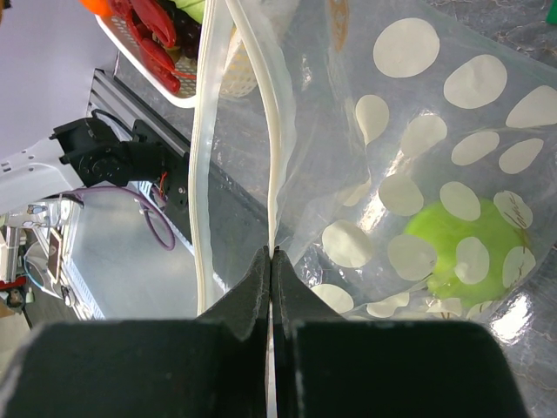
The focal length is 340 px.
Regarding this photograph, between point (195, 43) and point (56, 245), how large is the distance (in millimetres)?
813

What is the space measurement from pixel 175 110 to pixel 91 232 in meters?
0.42

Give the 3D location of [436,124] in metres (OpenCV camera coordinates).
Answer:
(0.145, -0.077, 0.307)

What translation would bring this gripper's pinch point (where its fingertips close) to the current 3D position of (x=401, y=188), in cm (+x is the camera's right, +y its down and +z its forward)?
(12.3, -4.2, 18.3)

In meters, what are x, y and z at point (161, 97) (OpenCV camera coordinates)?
(-0.192, -0.186, 0.563)

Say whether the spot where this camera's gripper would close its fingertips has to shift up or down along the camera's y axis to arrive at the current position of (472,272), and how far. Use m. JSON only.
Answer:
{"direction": "down", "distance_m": 0.033}

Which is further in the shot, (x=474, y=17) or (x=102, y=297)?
(x=102, y=297)

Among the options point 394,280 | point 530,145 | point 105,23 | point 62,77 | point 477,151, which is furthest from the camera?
point 62,77

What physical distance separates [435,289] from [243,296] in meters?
0.27

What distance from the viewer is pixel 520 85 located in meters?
0.26

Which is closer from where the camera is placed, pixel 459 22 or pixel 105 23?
pixel 459 22

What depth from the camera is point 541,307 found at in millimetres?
259

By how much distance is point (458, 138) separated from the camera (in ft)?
0.97

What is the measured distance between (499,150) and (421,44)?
118 mm

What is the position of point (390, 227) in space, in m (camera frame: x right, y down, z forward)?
(0.113, 0.018, 0.338)

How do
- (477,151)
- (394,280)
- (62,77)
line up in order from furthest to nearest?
1. (62,77)
2. (394,280)
3. (477,151)

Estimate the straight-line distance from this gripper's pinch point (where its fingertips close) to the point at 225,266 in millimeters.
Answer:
361

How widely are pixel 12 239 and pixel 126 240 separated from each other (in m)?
0.81

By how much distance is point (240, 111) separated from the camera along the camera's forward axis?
1.481ft

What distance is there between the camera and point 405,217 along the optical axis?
0.33 metres

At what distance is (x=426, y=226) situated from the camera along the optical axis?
1.030 ft

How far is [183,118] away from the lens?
20.90 inches

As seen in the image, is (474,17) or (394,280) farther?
(394,280)

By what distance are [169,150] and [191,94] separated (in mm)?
180

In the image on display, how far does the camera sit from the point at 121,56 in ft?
2.11

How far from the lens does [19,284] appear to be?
4.20 metres

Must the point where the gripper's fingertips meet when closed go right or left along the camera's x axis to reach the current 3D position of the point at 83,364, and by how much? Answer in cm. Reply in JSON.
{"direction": "left", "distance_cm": 1.6}
